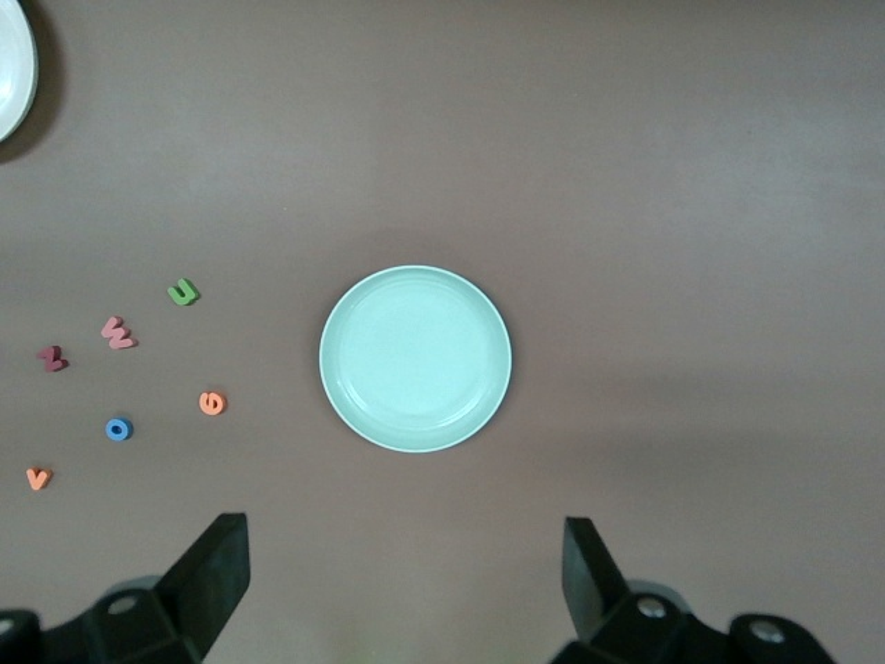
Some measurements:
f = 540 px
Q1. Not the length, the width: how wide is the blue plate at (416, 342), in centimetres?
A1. 19.9 centimetres.

